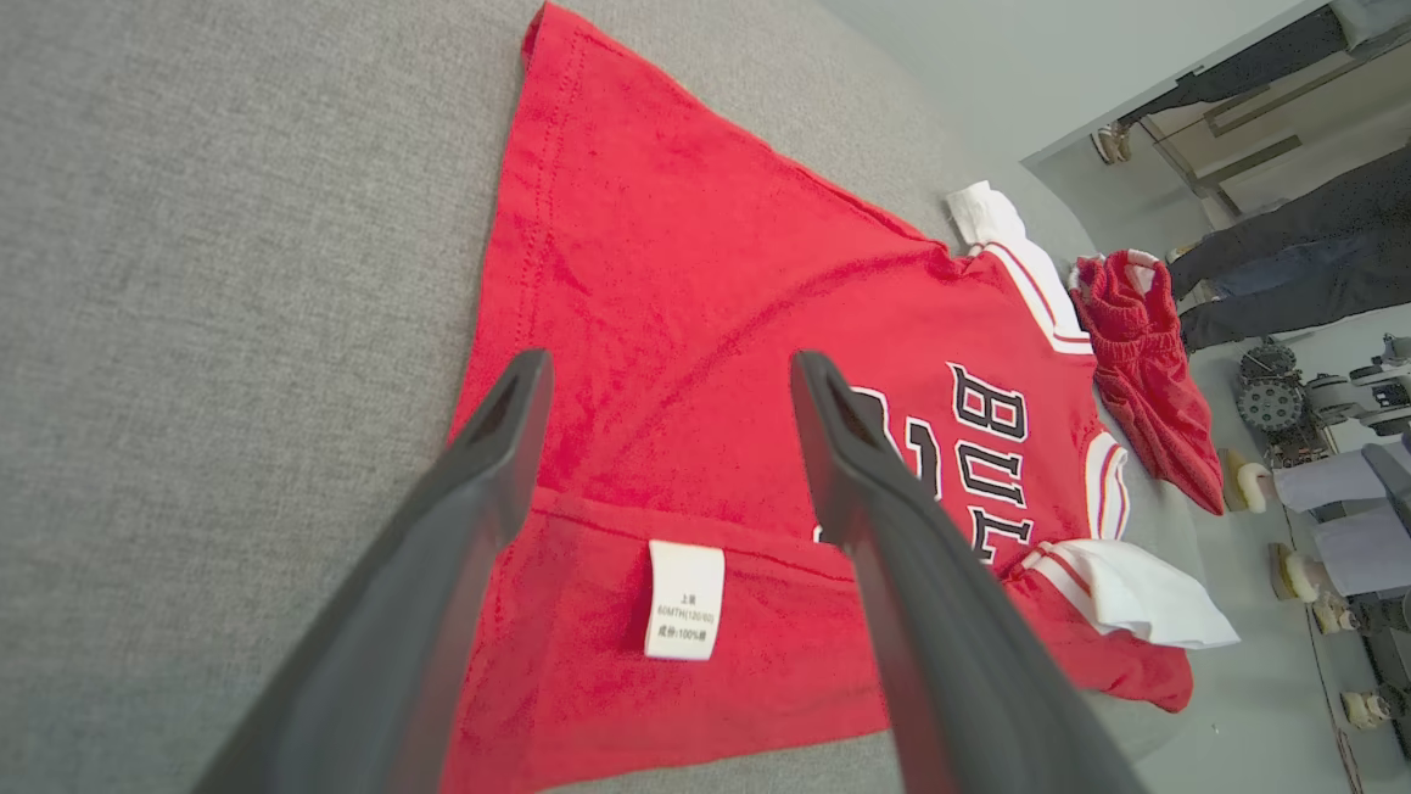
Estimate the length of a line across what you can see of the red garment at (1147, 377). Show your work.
Physical size ≈ 17.5 cm
Edges: (1110, 254), (1181, 489)
Size in pixels = sqrt((1181 - 1110)^2 + (489 - 254)^2) = 245 px
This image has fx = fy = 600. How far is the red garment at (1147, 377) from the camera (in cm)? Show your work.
Depth = focal length * physical size / size in pixels = 600 * 17.5 / 245 = 42.9 cm
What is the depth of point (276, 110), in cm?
15.1
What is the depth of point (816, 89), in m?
0.314
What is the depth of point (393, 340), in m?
0.152
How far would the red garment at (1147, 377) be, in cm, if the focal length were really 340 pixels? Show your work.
Depth = focal length * physical size / size in pixels = 340 * 17.5 / 245 = 24.3 cm
